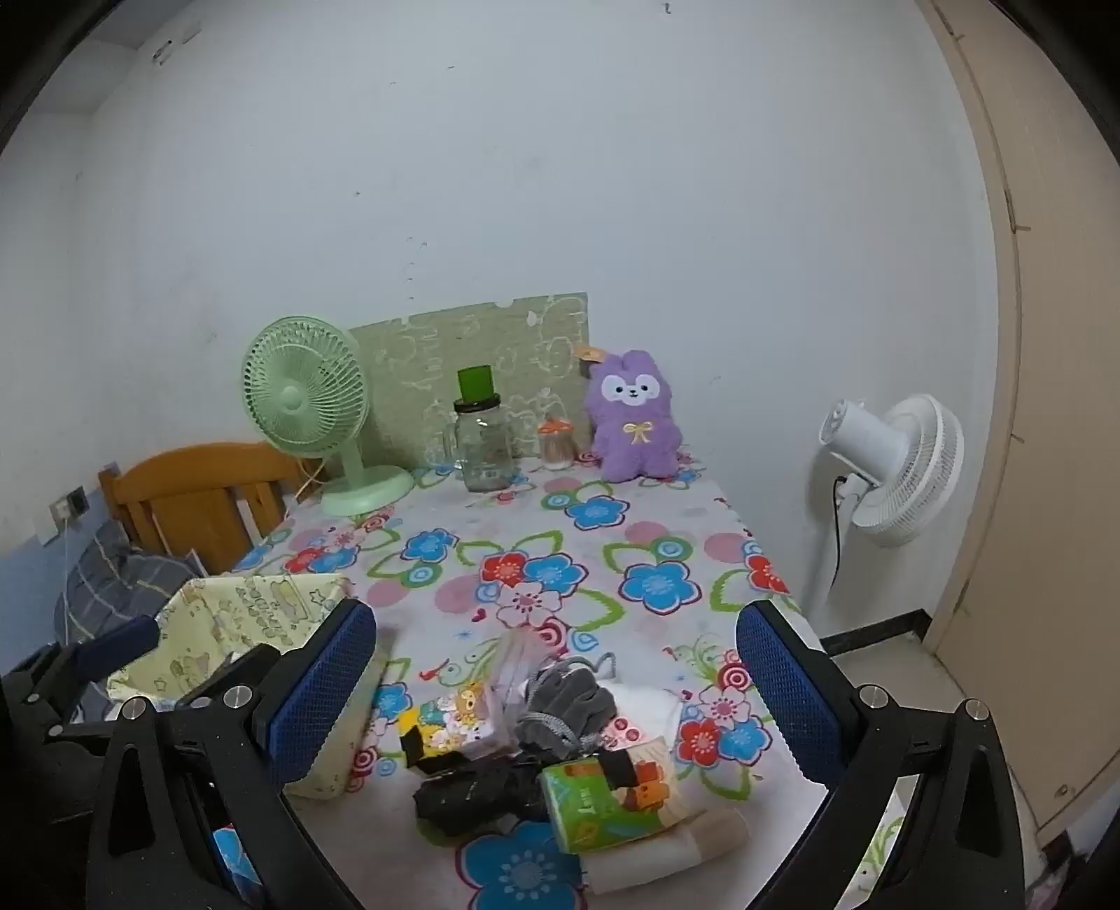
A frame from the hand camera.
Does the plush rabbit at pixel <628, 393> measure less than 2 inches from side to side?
No
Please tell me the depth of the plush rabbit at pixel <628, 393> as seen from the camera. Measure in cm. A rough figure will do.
65 centimetres
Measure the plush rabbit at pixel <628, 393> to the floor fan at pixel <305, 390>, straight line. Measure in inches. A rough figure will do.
19 inches
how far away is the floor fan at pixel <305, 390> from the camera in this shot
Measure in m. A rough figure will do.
0.52 metres
